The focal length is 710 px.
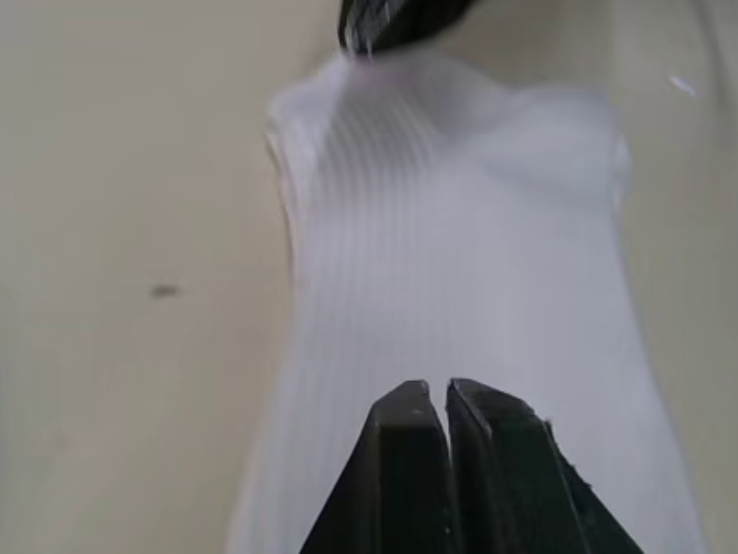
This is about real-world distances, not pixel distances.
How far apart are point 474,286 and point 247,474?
0.070m

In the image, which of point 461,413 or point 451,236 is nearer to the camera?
point 461,413

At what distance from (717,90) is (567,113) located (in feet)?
0.203

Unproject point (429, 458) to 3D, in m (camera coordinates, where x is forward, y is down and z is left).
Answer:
(0.073, 0.019, -0.006)

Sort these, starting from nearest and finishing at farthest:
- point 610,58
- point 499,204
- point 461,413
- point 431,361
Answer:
point 461,413 → point 431,361 → point 499,204 → point 610,58

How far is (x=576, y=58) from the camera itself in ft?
0.848

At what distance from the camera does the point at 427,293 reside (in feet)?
0.562

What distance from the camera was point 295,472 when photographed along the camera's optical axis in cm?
13.8

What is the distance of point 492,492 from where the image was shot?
2.64 inches

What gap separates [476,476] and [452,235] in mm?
119

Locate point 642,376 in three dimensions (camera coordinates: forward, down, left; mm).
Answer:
(159, 23, -62)

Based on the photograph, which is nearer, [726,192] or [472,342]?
[472,342]

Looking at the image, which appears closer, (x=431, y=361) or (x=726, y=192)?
(x=431, y=361)

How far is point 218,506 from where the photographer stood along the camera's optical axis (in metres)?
0.139

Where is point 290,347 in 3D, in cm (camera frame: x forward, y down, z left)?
(16.5, 1.7, 1.8)

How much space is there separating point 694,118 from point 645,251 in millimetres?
70

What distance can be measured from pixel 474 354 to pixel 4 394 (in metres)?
0.108

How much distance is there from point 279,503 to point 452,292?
66 mm

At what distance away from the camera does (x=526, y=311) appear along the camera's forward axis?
0.557ft

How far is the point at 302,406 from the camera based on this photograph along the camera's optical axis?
150 mm

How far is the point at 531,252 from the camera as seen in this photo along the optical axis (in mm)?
184

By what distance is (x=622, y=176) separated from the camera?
21.2 cm

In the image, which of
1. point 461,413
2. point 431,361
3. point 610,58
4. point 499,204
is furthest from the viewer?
point 610,58
